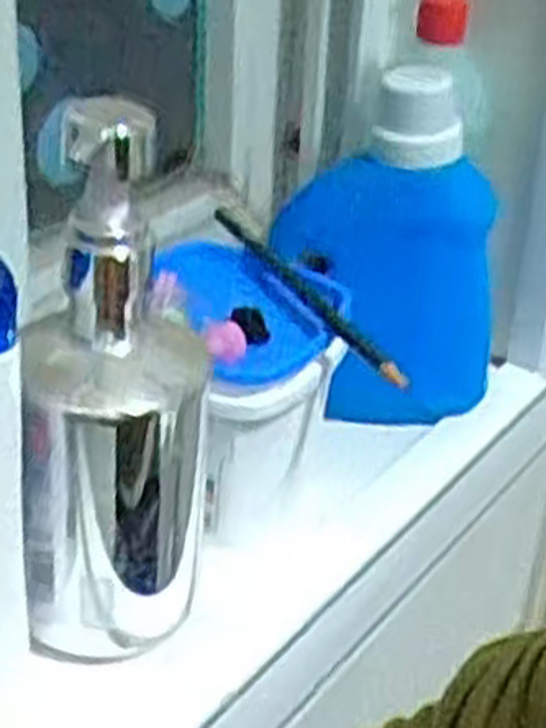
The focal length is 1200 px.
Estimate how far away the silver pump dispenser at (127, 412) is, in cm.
42.7
